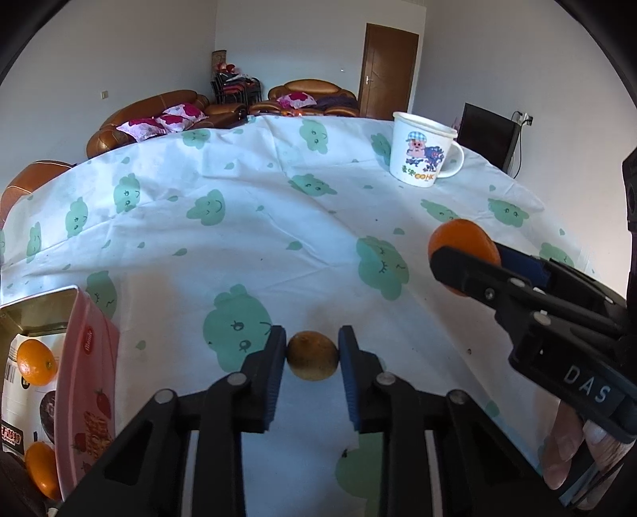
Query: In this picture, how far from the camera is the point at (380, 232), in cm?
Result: Approximately 22.3 centimeters.
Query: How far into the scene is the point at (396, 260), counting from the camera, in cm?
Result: Approximately 18.9 centimeters.
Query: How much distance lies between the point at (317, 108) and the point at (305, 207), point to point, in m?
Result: Approximately 3.353 meters.
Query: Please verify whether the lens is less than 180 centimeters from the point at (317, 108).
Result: Nope.
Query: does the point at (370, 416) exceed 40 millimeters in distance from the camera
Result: Yep.
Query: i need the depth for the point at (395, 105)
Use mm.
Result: Approximately 3303 millimeters.
